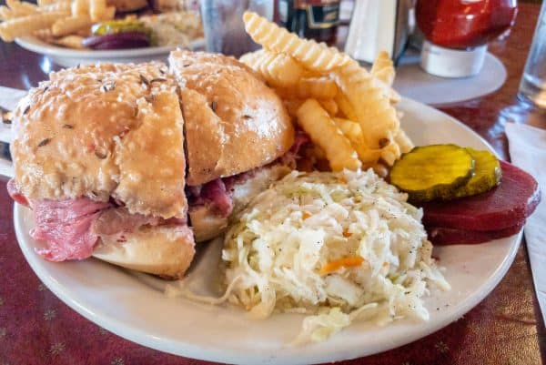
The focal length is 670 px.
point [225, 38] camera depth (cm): 53.1
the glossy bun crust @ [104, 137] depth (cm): 29.5
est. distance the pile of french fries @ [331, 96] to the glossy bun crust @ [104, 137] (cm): 13.4
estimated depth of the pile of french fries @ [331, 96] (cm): 36.9
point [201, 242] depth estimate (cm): 33.5
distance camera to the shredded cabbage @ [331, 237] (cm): 30.0
